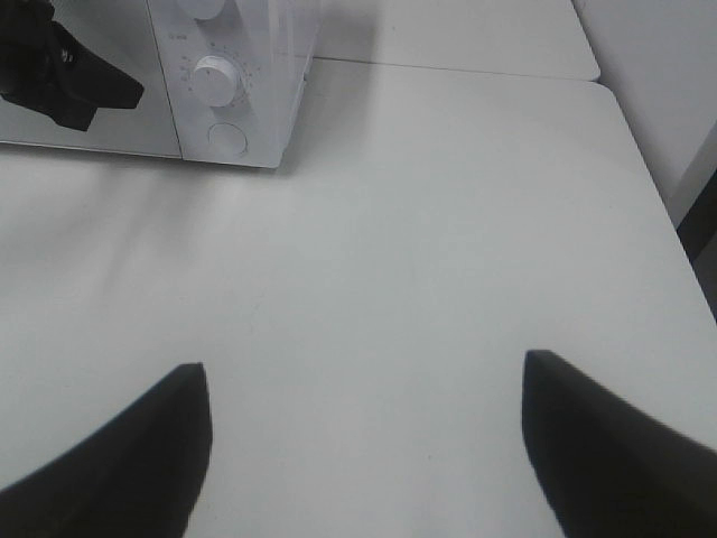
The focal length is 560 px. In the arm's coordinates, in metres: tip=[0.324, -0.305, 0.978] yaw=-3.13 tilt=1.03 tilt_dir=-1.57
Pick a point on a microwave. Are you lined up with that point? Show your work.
Microwave: pixel (253, 80)
Spot straight below the gripper: below the picture
Error right in the picture ≈ -0.081 m
Error up in the picture ≈ 0.354 m
Picture right, in the arm's axes = (cos(yaw), sin(yaw)) = (cos(-3.13), sin(-3.13)) = (-1.000, -0.012)
Picture up, in the arm's axes = (-sin(yaw), cos(yaw)) = (0.012, -1.000)
Move = error right × picture right + error up × picture up = -0.081 × (-1.000, -0.012) + 0.354 × (0.012, -1.000) = (0.085, -0.353) m
Goal = tip + move = (0.324, -0.305) + (0.085, -0.353) = (0.409, -0.658) m
Distance to move = √(0.085² + (-0.353)²) = 0.363 m
Lined up (within 0.02 m)? 0.363 ≥ 0.02, so no
